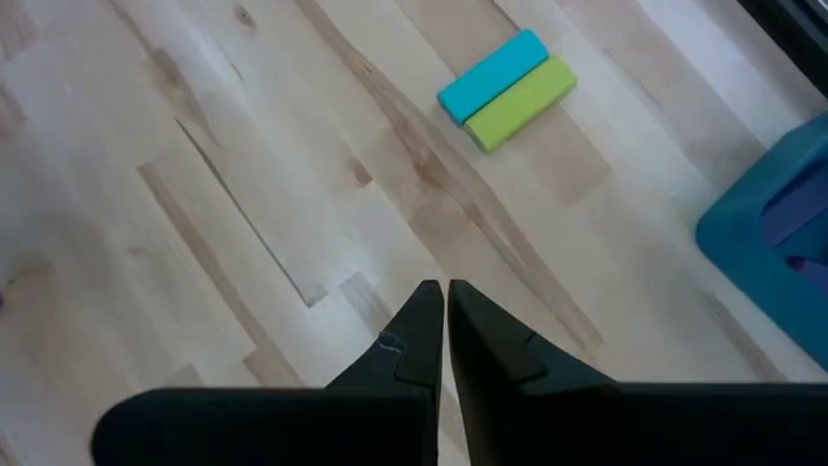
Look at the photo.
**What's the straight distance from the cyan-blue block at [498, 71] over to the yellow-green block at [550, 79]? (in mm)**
Around 34 millimeters

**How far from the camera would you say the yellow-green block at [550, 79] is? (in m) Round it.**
Around 0.27 meters

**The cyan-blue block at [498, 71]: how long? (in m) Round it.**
Around 0.08 meters

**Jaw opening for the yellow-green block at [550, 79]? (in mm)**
Around 25 millimeters

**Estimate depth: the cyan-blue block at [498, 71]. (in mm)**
Around 276 millimeters

